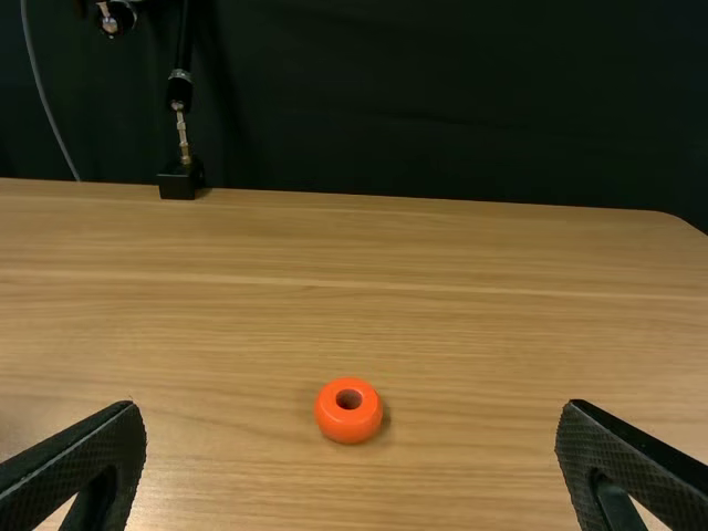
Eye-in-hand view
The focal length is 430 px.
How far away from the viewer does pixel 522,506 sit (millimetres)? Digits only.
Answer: 238
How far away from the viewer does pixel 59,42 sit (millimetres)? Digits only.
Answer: 594
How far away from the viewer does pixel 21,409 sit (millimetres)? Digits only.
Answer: 278
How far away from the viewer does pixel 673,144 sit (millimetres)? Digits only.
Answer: 649
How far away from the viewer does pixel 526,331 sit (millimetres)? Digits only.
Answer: 374
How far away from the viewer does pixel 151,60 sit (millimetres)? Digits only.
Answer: 606
